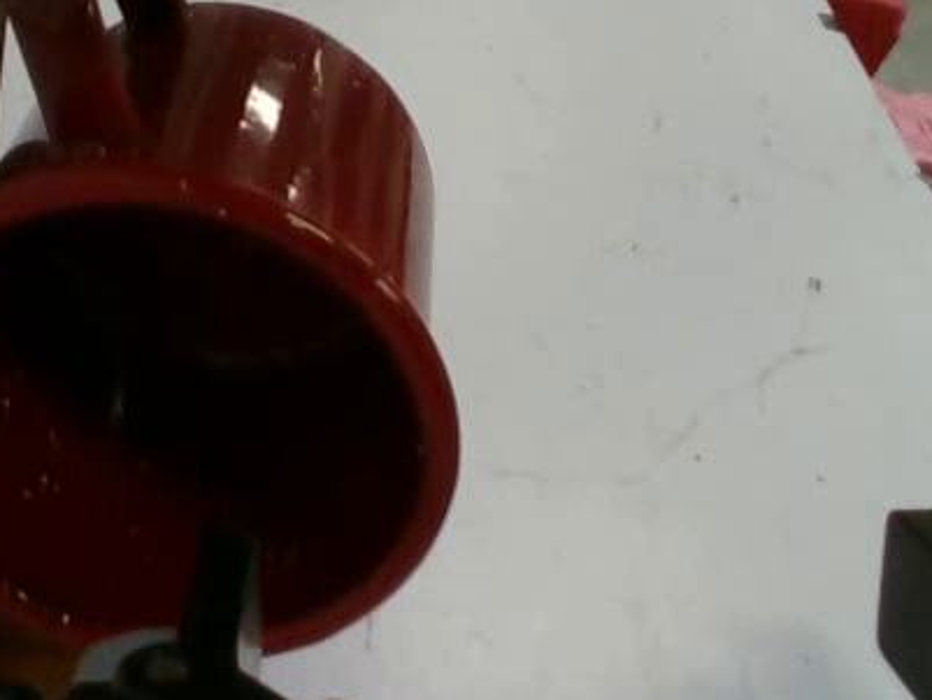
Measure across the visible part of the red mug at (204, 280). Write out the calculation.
Actual span ≈ 12.2 cm
Endpoints: (68, 642), (301, 25)
Span in the image = √((301 − 68)² + (642 − 25)²) = 660 px
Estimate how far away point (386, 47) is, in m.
0.535
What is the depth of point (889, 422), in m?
0.424
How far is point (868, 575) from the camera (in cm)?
37.0
